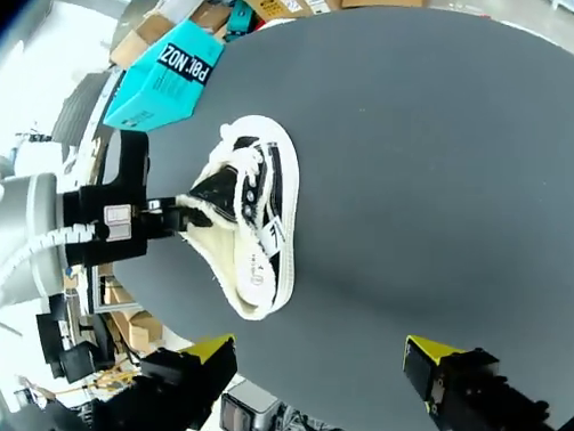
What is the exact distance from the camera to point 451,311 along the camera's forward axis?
19.1cm

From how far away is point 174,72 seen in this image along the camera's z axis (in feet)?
1.34

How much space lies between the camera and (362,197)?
0.26 m

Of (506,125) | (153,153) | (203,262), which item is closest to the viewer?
(506,125)

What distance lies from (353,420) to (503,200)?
328mm

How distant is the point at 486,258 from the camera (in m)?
0.18

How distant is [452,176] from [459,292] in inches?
4.99

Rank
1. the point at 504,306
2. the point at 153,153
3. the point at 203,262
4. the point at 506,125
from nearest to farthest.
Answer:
1. the point at 504,306
2. the point at 506,125
3. the point at 203,262
4. the point at 153,153

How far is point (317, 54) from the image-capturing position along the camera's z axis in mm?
338

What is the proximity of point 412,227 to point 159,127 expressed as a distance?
25.97 inches

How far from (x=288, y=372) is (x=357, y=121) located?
345mm

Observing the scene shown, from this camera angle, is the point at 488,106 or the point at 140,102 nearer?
the point at 488,106

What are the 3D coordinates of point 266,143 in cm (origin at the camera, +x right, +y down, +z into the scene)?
(-2.6, -8.9, 28.3)

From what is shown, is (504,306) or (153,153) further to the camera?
(153,153)

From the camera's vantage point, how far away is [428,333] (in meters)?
0.20

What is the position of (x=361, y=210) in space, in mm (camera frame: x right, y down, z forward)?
(83, -7, 262)

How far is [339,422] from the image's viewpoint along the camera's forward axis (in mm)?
224

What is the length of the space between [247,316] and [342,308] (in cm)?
11.5

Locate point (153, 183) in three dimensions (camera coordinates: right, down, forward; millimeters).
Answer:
(-330, -89, 524)

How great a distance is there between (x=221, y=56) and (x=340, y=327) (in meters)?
0.63

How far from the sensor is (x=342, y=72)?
0.31 metres

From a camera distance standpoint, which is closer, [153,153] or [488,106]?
[488,106]

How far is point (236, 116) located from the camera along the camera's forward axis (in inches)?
15.74
